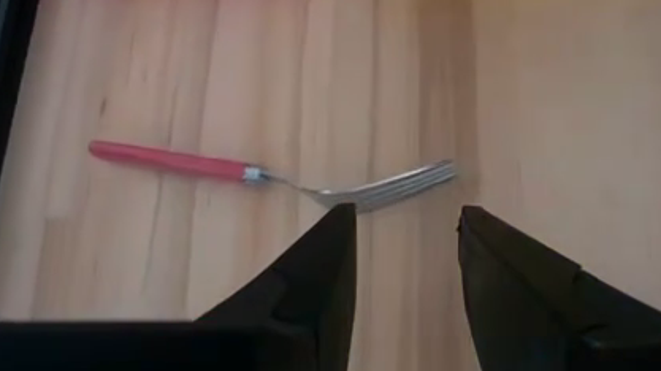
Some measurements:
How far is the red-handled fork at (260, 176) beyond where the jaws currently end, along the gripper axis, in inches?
5 in or so.
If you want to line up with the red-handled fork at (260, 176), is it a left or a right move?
Left!
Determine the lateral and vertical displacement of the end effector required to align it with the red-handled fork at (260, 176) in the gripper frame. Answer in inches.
Move 3 in to the left and 2 in down.
